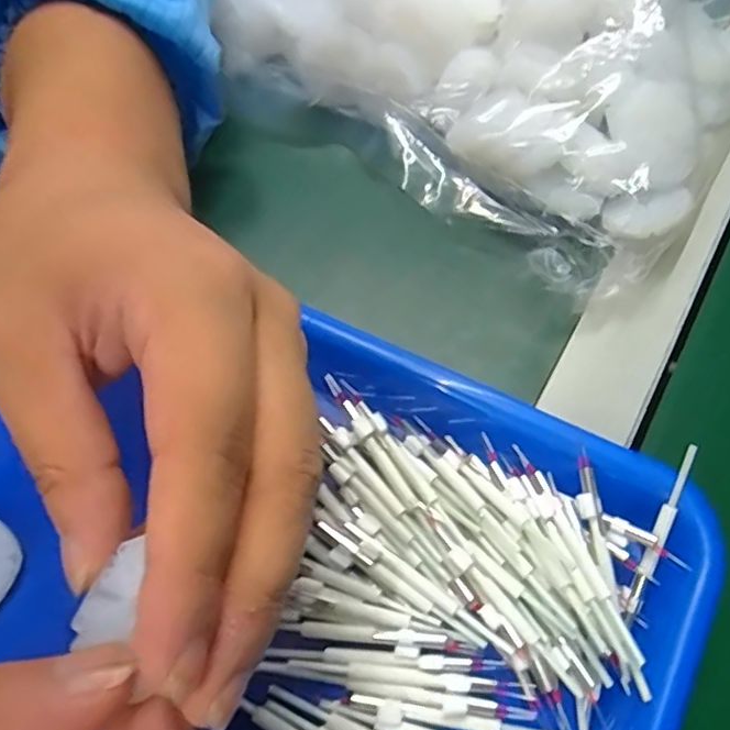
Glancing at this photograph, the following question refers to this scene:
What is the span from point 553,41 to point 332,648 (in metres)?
0.257

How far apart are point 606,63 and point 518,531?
0.620 feet

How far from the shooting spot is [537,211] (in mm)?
278

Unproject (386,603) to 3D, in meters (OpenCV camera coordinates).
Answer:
(0.008, 0.079, 0.215)

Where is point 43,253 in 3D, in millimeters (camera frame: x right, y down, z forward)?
(-77, -27, 177)

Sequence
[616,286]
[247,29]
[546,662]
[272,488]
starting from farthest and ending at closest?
[247,29] → [616,286] → [546,662] → [272,488]

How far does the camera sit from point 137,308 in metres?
0.157

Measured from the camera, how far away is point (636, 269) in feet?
0.849

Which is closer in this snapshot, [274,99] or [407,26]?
[407,26]

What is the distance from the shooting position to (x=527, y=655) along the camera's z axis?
201 millimetres

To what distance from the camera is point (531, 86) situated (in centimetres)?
27.7

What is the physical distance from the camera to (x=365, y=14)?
0.993ft

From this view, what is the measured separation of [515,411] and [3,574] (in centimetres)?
17.8

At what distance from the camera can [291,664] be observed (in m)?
0.210

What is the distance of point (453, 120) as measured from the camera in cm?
29.0

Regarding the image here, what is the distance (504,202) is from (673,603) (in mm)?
176

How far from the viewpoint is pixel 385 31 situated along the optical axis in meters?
0.300

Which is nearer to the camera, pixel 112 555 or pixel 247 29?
pixel 112 555

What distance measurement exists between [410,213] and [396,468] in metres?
0.129

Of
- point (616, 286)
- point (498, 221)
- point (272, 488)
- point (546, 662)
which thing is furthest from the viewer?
point (498, 221)

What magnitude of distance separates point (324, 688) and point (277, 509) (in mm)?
89

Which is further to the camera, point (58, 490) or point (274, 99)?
point (274, 99)

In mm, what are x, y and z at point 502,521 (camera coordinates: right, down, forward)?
(47, 53, 213)
